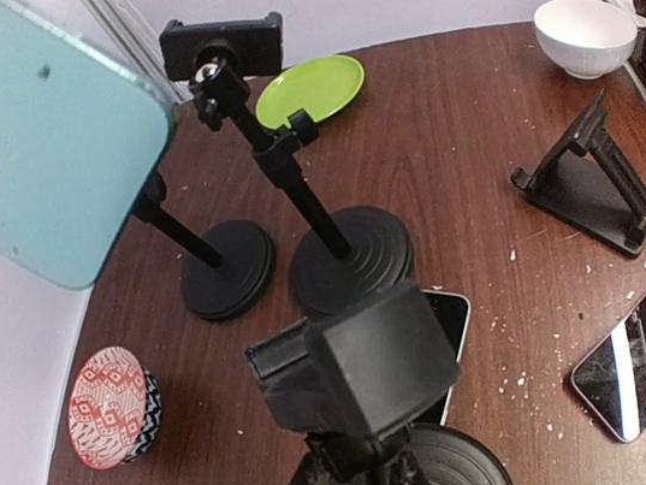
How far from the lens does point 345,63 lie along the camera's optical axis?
515 millimetres

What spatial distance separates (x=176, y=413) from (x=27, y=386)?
247mm

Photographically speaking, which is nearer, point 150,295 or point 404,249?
point 404,249

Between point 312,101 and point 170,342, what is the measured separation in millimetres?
340

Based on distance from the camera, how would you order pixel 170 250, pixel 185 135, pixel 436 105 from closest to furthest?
1. pixel 436 105
2. pixel 170 250
3. pixel 185 135

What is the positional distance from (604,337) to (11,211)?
343mm

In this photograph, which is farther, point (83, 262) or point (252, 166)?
point (252, 166)

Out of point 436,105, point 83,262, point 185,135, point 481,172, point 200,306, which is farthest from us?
point 185,135

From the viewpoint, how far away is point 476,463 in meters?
0.18

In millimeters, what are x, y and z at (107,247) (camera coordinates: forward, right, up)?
(111, -65, -1)

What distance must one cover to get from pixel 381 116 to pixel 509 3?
0.31 meters

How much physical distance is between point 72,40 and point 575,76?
479 millimetres

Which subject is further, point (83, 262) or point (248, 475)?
point (248, 475)

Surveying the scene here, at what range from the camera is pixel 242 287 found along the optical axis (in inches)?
14.72

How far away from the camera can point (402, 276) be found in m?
0.31

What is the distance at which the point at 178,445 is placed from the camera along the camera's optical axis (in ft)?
1.08

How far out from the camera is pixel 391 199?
1.256ft

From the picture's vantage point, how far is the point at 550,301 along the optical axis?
0.898ft

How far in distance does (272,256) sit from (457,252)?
174mm

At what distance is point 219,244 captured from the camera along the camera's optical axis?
16.27 inches

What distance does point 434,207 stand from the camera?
35.9cm

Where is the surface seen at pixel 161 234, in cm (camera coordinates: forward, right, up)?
(49.4, -20.8, 1.2)

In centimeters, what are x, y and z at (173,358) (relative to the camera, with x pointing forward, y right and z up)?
(38.4, -15.4, -11.6)
